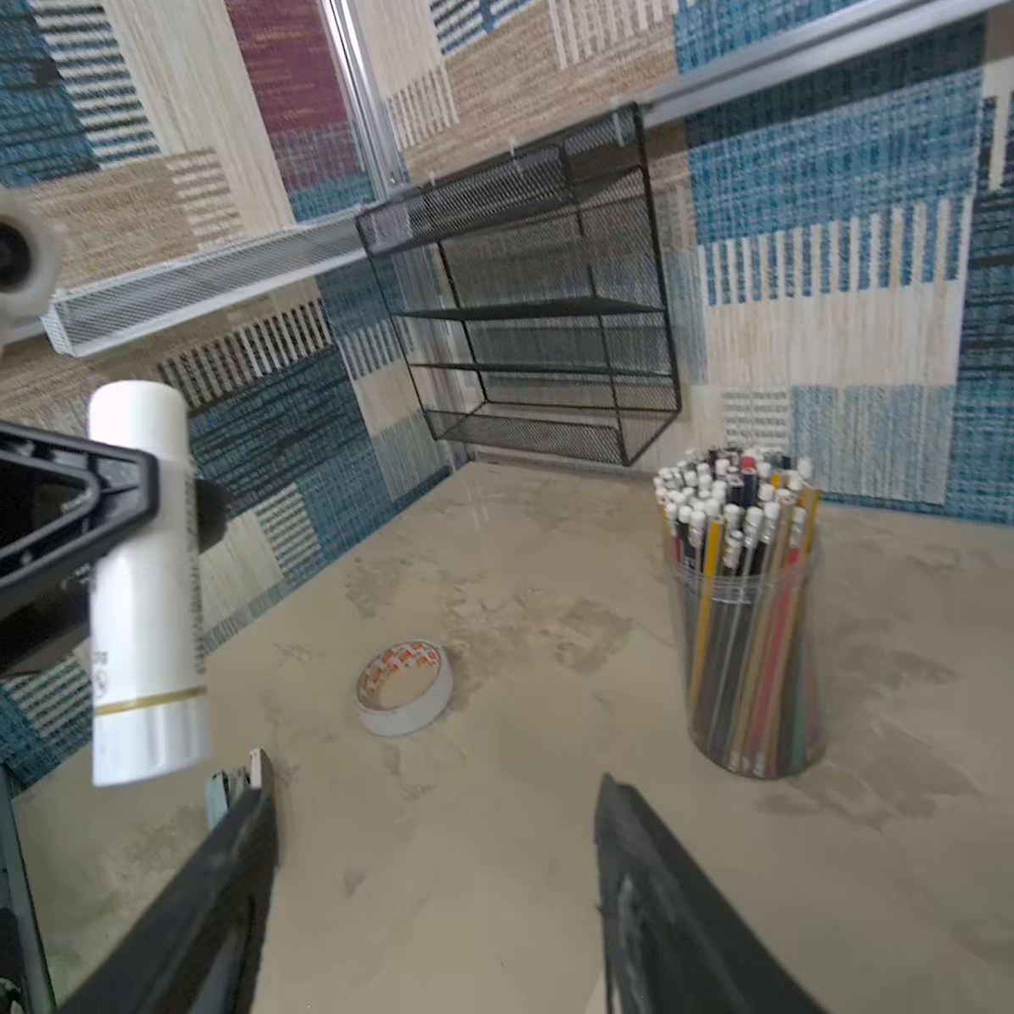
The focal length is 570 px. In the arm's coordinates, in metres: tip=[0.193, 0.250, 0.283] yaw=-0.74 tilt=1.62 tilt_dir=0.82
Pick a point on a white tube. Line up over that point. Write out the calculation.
White tube: at (151, 705)
Going straight down, the gripper lands: below the picture
Gap right in the picture: about -0.063 m
Gap up in the picture: about 0.036 m
Picture right, in the arm's axes = (cos(yaw), sin(yaw)) = (cos(-0.74), sin(-0.74)) = (0.738, -0.674)
Picture up, in the arm's axes = (-sin(yaw), cos(yaw)) = (0.674, 0.738)
Move = gap right * picture right + gap up * picture up = -0.063 * (0.738, -0.674) + 0.036 * (0.674, 0.738) = (-0.022, 0.069) m
New position = tip + move = (0.193, 0.250) + (-0.022, 0.069) = (0.171, 0.319) m
Length of the move = sqrt((-0.022)^2 + 0.069^2) = 0.072 m
Lined up before the move (within 0.02 m)? 0.072 >= 0.02, so no
